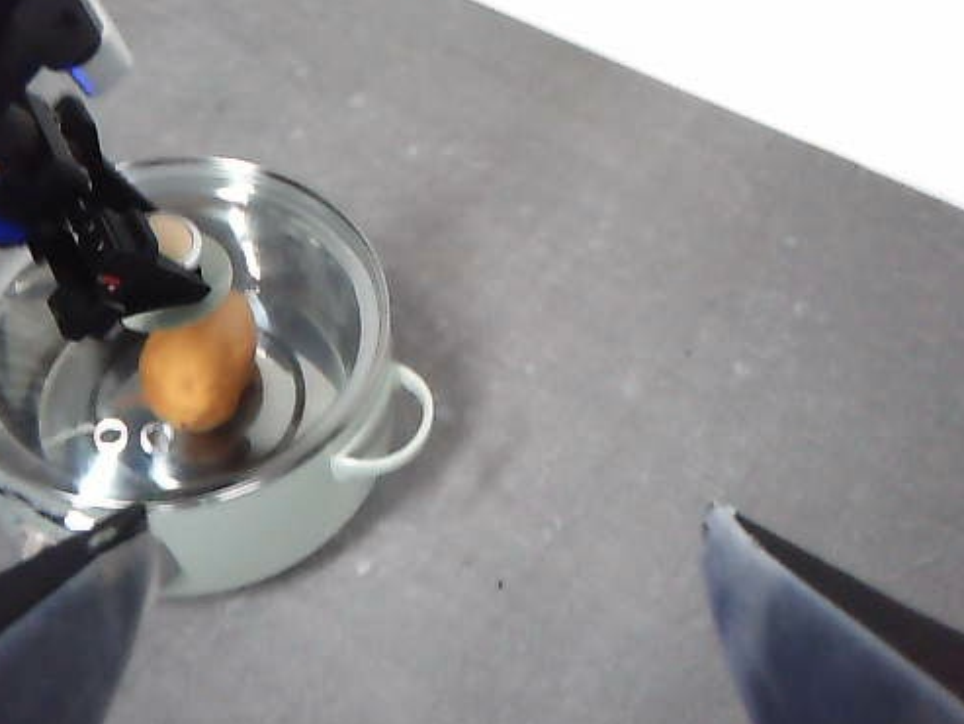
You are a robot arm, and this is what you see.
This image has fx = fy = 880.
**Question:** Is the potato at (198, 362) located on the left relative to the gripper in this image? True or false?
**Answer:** true

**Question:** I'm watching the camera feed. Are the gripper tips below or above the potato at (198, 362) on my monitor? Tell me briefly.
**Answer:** In the picture, the gripper tips are below the potato at (198, 362).

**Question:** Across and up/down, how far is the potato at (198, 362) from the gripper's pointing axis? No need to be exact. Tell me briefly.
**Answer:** It's 13cm left and 12cm down.

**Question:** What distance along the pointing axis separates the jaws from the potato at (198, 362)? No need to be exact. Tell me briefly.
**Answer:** 36cm ahead.

